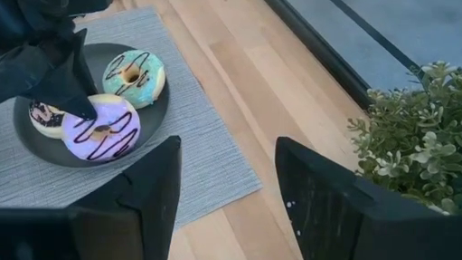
Question: Which way, left or right, should a helper shove the blue donut, as seen by the camera, so the gap between it and the gripper shrinks?
A. right
B. left
Answer: A.

Question: After a 180-degree roll of the camera about its lens axis, is the blue donut pictured to the right or left of the potted plant?
A. left
B. right
Answer: B.

Question: From which side should air be blown at the potted plant to move it away from the photo's middle, left or right?
A. right
B. left
Answer: B.

Question: Would a camera move just long enough to touch the blue donut be too short to touch the potted plant?
A. no
B. yes
Answer: A.

